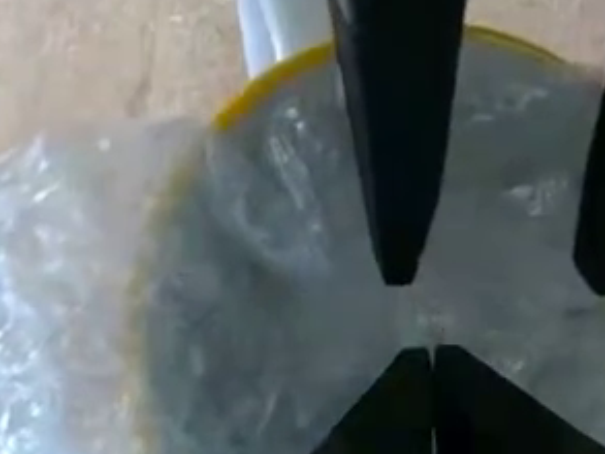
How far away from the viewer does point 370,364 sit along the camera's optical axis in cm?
11.2

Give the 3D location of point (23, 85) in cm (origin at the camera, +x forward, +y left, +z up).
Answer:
(20.2, 7.8, 4.0)

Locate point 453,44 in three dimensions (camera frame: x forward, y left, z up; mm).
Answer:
(91, -21, 25)

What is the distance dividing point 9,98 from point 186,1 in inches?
2.26

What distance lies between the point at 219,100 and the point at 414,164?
0.114m

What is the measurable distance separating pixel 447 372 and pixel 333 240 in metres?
0.033

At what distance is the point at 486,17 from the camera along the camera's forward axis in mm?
206

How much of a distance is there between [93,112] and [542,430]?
165 millimetres

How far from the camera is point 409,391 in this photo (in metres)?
0.085

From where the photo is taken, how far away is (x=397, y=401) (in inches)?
3.19

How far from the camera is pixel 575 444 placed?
6.8cm

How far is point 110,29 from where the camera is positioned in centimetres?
20.4

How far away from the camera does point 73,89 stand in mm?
202

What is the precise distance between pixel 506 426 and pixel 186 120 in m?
0.149

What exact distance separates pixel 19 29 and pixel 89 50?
20mm

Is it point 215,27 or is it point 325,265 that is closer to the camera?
point 325,265

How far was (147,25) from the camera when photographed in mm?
204

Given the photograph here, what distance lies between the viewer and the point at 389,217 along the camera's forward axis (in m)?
0.099

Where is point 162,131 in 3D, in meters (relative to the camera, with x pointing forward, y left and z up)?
(0.200, 0.039, 0.027)
